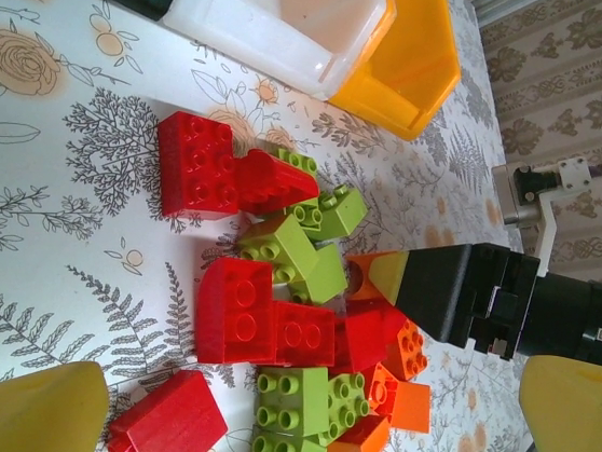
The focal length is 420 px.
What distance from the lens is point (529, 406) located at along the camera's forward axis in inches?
3.59

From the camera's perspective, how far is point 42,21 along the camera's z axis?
0.177 meters

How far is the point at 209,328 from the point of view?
19.4 centimetres

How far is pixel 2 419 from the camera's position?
0.221 ft

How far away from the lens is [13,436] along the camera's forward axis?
0.067 m

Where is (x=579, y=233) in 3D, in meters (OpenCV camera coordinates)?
(0.458, 0.012, 0.678)

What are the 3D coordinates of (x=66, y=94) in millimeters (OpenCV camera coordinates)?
(-100, -56, 178)

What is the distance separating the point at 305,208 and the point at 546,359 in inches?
7.16

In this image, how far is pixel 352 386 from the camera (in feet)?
0.822

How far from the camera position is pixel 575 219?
682mm

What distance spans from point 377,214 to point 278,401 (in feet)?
0.611

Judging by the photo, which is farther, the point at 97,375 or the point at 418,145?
the point at 418,145

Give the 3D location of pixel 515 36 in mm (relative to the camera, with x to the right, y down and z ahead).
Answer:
(392, -348, 756)

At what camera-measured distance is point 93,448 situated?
0.297ft

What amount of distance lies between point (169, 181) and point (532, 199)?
217mm

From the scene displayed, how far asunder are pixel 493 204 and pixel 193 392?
21.52 inches

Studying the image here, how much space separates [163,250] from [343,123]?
0.651 feet

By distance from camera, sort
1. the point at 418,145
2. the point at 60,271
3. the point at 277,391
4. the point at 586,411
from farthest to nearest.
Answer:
the point at 418,145 → the point at 277,391 → the point at 60,271 → the point at 586,411

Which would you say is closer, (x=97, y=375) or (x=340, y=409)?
(x=97, y=375)

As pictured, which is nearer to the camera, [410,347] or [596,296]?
[596,296]

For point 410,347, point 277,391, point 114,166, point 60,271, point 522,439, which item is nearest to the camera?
point 60,271

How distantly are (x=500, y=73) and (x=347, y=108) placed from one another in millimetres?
618

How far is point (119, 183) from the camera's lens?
0.620ft
